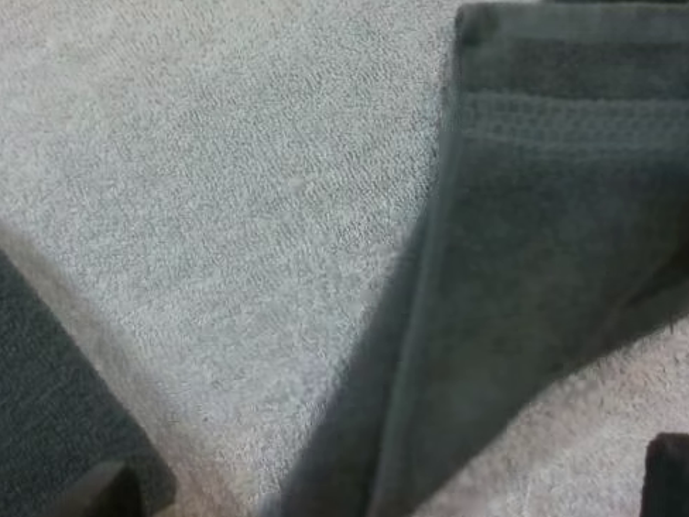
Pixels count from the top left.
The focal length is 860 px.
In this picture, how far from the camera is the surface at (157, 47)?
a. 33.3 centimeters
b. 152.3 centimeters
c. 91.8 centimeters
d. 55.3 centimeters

a.

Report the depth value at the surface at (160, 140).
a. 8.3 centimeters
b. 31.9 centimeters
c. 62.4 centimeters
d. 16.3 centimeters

b.

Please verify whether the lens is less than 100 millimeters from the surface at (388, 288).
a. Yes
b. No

b.

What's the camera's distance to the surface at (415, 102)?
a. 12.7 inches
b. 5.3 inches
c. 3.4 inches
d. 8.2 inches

a.

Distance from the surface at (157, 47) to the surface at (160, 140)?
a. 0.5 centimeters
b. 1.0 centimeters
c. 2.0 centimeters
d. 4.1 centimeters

d.

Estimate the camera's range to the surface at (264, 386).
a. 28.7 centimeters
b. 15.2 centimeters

a.

